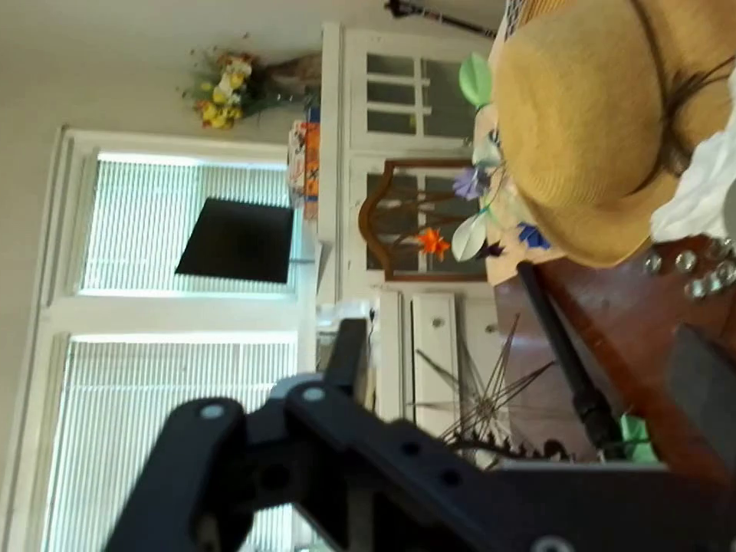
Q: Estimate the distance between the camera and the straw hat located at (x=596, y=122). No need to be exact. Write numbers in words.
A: Forty-two centimetres.
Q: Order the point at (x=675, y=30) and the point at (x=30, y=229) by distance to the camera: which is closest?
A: The point at (x=675, y=30).
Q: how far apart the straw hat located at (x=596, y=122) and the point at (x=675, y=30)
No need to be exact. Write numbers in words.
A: Eight centimetres.
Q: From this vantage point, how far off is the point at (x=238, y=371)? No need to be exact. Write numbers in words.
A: Two hundred twenty-three centimetres.
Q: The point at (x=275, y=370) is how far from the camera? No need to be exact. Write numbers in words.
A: Two hundred twenty-three centimetres.
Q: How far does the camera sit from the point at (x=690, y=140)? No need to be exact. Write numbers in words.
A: Forty-three centimetres.
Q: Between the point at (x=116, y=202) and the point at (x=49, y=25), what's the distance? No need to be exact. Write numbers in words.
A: Sixty-eight centimetres.
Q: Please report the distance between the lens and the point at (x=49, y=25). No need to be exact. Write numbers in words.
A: Two hundred twenty-two centimetres.
